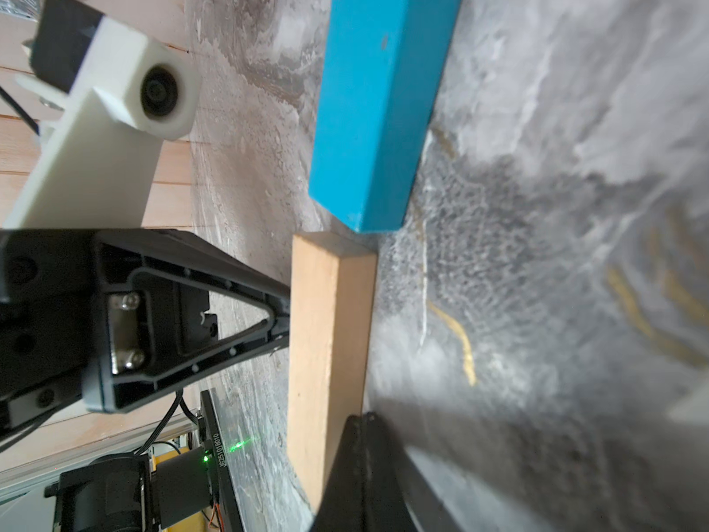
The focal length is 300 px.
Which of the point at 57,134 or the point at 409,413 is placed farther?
the point at 57,134

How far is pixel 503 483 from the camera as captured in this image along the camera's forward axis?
60mm

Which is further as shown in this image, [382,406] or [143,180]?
[143,180]

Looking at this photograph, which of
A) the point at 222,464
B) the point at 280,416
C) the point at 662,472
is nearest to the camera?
the point at 662,472

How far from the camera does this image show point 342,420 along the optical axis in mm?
94

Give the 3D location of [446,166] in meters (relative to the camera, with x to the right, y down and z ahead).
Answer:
(0.020, -0.020, 0.064)

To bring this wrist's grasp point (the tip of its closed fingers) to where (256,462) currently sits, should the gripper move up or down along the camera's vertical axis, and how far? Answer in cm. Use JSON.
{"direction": "down", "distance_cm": 9.1}

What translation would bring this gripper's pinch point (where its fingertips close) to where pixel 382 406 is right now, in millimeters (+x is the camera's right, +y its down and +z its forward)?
(5, -9, -4)

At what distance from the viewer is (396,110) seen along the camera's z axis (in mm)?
62

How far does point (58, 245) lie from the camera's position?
96mm

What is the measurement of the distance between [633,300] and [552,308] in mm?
11

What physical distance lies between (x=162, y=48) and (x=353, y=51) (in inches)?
3.36

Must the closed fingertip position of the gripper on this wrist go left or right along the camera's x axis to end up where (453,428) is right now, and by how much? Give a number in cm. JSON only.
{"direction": "right", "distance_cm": 2.0}

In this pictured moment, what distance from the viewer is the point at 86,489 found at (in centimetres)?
28.6

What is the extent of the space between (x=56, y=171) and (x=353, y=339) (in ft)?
0.371

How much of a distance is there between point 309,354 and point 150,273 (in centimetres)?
6.2

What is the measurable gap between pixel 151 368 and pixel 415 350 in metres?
0.095

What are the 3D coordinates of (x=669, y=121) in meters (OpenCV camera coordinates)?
(0.040, -0.017, 0.036)

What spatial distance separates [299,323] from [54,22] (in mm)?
125

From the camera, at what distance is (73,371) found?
0.108 m

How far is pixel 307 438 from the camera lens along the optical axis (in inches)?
3.97

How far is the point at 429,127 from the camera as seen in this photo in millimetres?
67

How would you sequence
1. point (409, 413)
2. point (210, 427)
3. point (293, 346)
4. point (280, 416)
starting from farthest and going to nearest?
1. point (210, 427)
2. point (280, 416)
3. point (293, 346)
4. point (409, 413)

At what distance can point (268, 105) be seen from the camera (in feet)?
0.488

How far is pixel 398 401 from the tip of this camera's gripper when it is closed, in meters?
0.019

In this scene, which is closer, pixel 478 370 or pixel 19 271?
pixel 478 370

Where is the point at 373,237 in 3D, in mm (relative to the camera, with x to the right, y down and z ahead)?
(6, -8, 88)
